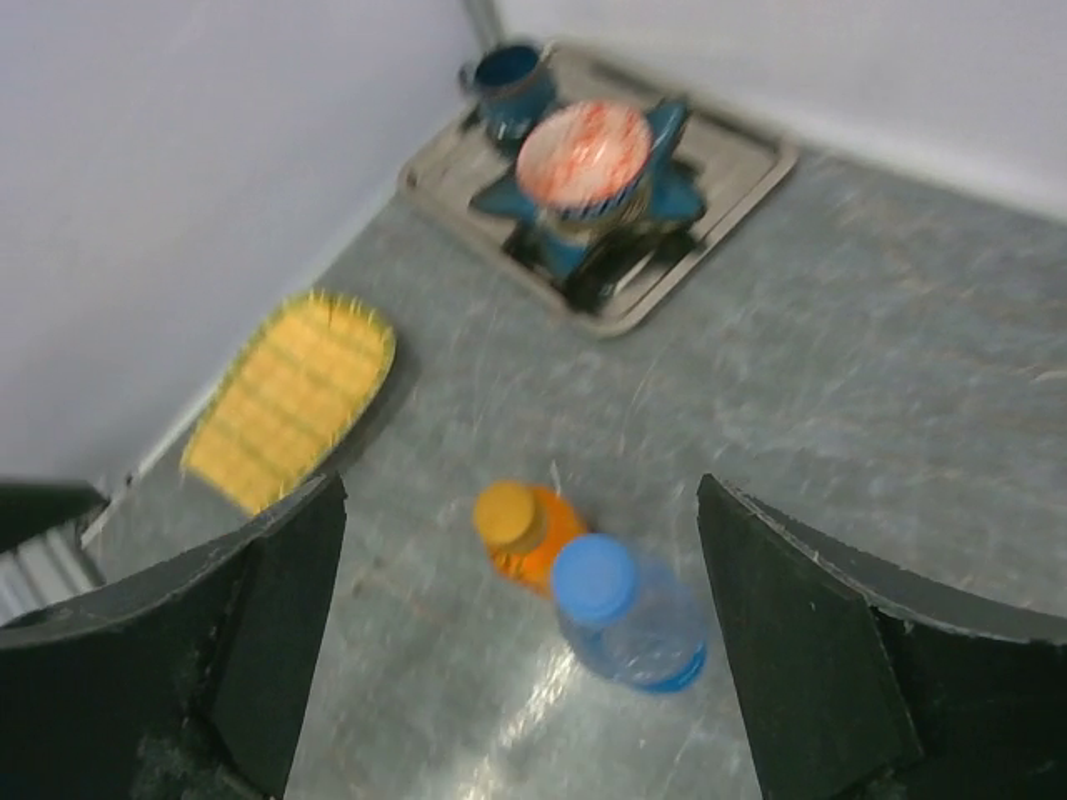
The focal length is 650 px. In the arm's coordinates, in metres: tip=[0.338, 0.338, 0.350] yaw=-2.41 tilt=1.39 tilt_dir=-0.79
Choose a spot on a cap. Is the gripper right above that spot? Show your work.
Cap: at (594, 570)
Going straight down, the gripper lands at: (610, 598)
Offset right in the image ≈ -0.005 m
Offset up in the image ≈ 0.011 m
Image right, in the arm's axes = (cos(yaw), sin(yaw)) = (cos(-2.41), sin(-2.41)) = (-0.744, -0.668)
Image up, in the arm's axes = (-sin(yaw), cos(yaw)) = (0.668, -0.744)
Move = offset right * image right + offset up * image up = -0.005 * (-0.744, -0.668) + 0.011 * (0.668, -0.744) = (0.011, -0.005) m
Goal = tip + move = (0.338, 0.338) + (0.011, -0.005) = (0.349, 0.333) m
Distance to move = sqrt(0.011^2 + (-0.005)^2) = 0.012 m
Lined up (within 0.02 m)? 0.012 < 0.02, so yes
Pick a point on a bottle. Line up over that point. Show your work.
Bottle: at (524, 524)
Going straight down, the gripper lands at: (610, 598)
Offset right in the image ≈ -0.063 m
Offset up in the image ≈ 0.069 m
Image right, in the arm's axes = (cos(yaw), sin(yaw)) = (cos(-2.41), sin(-2.41)) = (-0.744, -0.668)
Image up, in the arm's axes = (-sin(yaw), cos(yaw)) = (0.668, -0.744)
Move = offset right * image right + offset up * image up = -0.063 * (-0.744, -0.668) + 0.069 * (0.668, -0.744) = (0.093, -0.009) m
Goal = tip + move = (0.338, 0.338) + (0.093, -0.009) = (0.431, 0.329) m
Distance to move = sqrt(0.093^2 + (-0.009)^2) = 0.093 m
Lined up before moving (within 0.02 m)? 0.093 >= 0.02, so no
